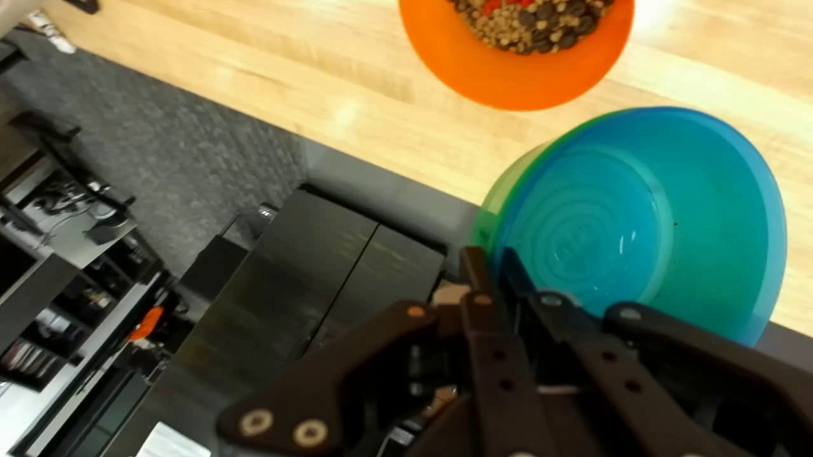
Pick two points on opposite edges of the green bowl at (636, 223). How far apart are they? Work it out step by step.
Physical span ≈ 11.1 cm
Edges: (495, 184), (786, 240)
Apparent span = sqrt((786 - 495)^2 + (240 - 184)^2) = 296 px
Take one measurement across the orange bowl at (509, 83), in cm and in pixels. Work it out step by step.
Physical span ≈ 11.0 cm
Edges: (418, 55), (619, 55)
Apparent span = 619 - 418 = 201 px
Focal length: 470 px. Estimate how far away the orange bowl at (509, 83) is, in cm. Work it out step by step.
Distance = focal length * physical span / apparent span = 470 * 11.0 / 201 = 25.7 cm
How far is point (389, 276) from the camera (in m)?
2.120
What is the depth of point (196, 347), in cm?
201.8
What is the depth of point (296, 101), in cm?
43.6
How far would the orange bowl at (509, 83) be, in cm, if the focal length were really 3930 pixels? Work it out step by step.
Distance = focal length * physical span / apparent span = 3930 * 11.0 / 201 = 215.1 cm
